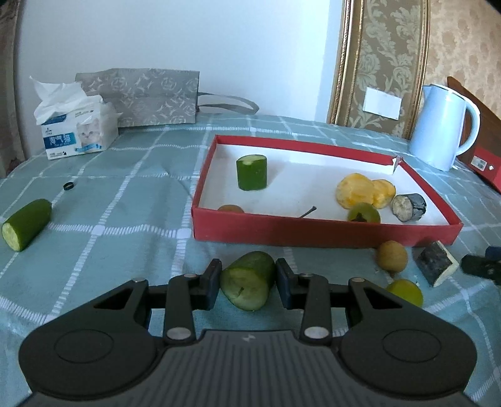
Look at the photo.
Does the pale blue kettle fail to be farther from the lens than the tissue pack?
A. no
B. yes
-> A
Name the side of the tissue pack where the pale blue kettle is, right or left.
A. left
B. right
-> B
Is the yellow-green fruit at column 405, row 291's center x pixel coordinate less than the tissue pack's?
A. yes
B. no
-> B
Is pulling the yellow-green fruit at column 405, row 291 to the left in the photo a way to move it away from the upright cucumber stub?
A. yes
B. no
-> B
